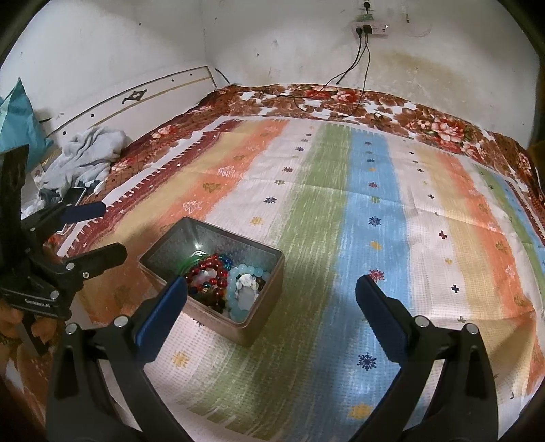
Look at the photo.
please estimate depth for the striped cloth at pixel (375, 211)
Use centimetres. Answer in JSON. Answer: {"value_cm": 34.5}
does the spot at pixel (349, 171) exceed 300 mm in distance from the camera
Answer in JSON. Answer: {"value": true}
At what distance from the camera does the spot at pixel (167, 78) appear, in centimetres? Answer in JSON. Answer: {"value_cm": 81.9}
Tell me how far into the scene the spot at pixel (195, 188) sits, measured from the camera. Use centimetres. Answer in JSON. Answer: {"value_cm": 42.2}
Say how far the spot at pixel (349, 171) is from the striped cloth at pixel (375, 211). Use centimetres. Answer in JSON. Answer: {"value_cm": 13.9}
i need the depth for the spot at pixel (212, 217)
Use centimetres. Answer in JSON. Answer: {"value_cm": 35.2}
